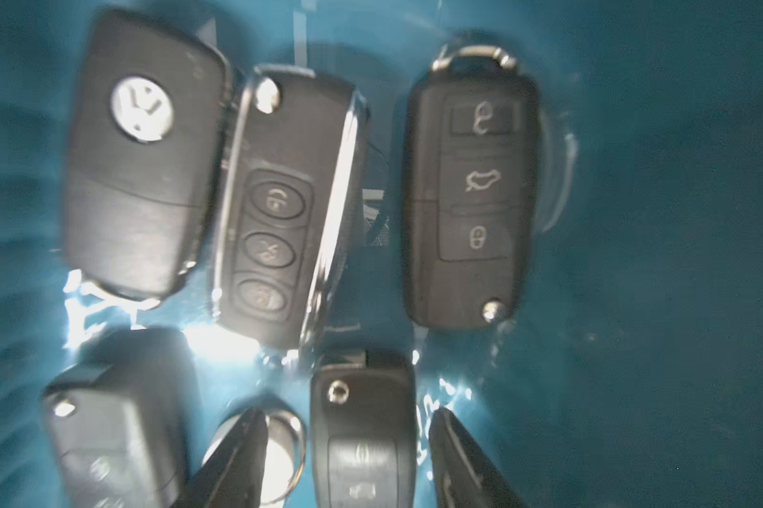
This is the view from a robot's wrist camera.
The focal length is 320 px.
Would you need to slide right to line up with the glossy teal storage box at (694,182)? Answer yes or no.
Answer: Yes.
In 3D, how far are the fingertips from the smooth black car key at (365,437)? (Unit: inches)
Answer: roughly 0.4in
